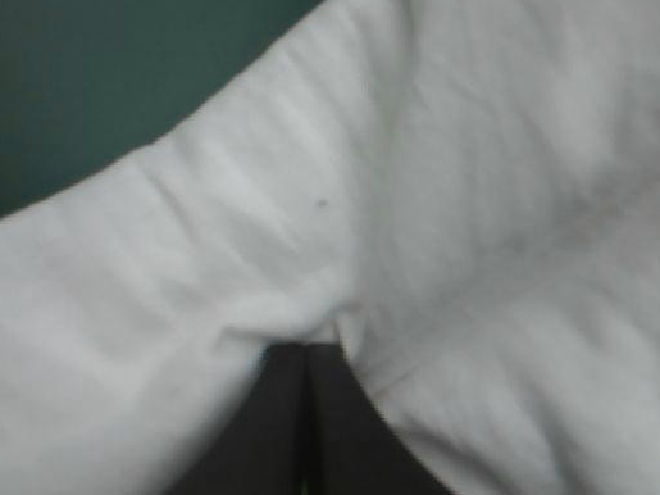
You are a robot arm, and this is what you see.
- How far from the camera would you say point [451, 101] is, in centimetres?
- ~13 centimetres.
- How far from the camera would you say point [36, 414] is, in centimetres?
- ~10 centimetres.
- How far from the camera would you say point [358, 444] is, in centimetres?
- ~8 centimetres.
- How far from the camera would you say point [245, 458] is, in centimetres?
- ~8 centimetres.
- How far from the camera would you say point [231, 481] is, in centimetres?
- ~7 centimetres.
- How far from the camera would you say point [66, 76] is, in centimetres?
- ~11 centimetres.
